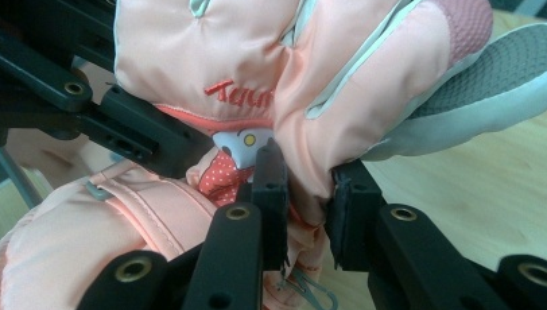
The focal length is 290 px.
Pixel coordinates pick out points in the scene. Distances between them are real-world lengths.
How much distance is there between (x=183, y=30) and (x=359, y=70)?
4.9 cm

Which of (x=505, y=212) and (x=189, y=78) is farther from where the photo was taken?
(x=505, y=212)

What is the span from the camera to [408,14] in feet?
0.235

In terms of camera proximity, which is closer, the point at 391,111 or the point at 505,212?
the point at 391,111

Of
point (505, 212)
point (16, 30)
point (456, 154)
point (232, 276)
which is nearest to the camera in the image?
point (232, 276)

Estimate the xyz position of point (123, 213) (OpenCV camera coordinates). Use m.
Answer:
(-0.048, 0.019, 0.094)

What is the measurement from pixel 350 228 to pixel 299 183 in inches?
0.81

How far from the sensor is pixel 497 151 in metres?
0.259

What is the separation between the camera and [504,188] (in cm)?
24.3

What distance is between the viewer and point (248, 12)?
0.077m

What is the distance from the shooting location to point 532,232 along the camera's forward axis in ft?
0.727

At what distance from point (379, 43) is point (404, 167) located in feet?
0.729

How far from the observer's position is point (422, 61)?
0.072 m

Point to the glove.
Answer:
(212, 54)

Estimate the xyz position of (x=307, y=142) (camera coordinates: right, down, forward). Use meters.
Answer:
(0.010, -0.004, 0.085)

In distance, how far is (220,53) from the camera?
8.1 centimetres

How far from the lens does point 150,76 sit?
0.289 feet
